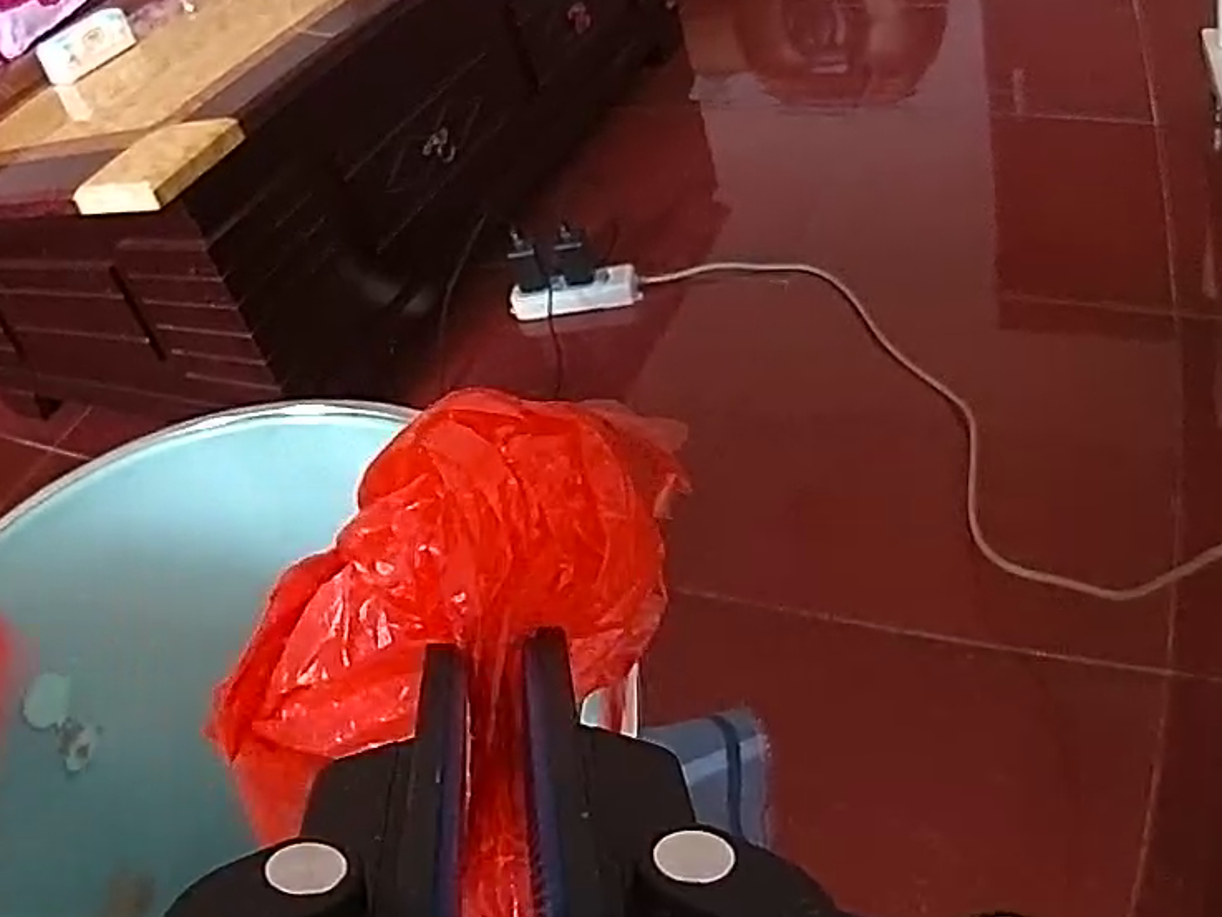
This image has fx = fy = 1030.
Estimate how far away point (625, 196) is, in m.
1.526
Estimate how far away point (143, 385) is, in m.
1.316
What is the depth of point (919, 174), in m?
1.367
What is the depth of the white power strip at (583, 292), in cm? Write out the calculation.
Actual span ≈ 17.0 cm
Edge pixels: (511, 307), (638, 282)
Span in the image = √((638 − 511)² + (307 − 282)²) = 129 px
Distance = focal length × actual span / span in the image = 1030 × 17.0 / 129 = 135.7 cm
